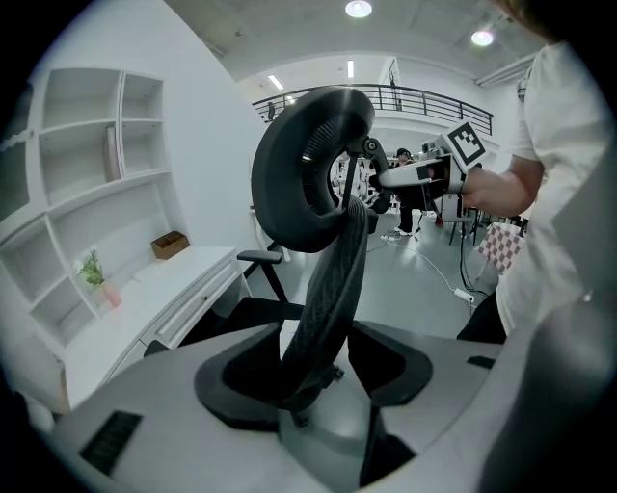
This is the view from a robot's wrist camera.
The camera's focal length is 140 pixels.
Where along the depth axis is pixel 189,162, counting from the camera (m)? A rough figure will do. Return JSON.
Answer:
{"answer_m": 0.78}
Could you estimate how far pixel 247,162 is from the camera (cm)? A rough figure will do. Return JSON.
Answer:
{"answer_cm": 163}
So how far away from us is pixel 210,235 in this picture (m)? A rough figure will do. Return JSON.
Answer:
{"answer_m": 1.14}
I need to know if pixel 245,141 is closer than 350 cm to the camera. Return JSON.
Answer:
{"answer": true}
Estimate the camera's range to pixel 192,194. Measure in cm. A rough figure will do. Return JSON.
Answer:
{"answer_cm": 86}
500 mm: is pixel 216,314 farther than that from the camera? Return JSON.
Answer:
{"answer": true}
